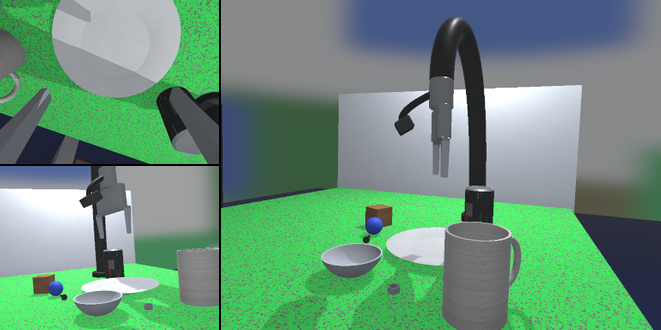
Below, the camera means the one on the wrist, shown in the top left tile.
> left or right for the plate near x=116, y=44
Right
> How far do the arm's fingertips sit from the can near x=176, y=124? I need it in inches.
6.4 inches
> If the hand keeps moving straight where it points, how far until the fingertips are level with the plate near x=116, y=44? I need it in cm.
14.7 centimetres
